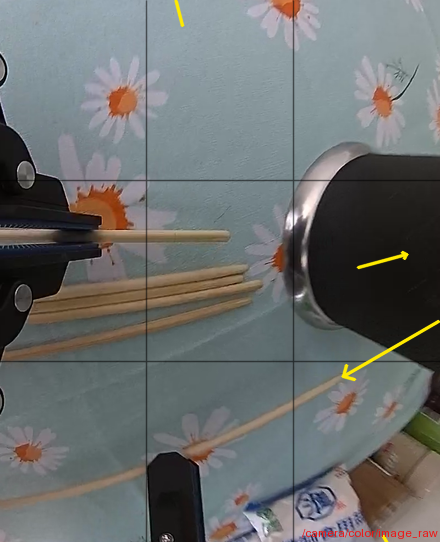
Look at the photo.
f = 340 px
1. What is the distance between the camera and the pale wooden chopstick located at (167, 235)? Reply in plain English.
Its depth is about 14.8 cm.
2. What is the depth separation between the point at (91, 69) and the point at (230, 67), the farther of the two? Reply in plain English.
Roughly 2.8 cm.
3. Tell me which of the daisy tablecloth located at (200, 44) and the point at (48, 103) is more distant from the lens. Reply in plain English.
The daisy tablecloth located at (200, 44) is the farther one.
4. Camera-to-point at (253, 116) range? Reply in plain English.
The depth is 15.7 cm.
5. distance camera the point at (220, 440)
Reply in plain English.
Estimated at 20.4 cm.
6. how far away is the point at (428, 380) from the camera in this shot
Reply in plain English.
It's roughly 34.5 cm from the lens.
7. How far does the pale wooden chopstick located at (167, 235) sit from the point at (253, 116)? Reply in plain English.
7.4 cm or so.
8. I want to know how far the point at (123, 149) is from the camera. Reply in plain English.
It's about 13.3 cm away.
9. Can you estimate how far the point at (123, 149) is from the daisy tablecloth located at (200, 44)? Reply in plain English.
Around 6.5 cm, point to point.
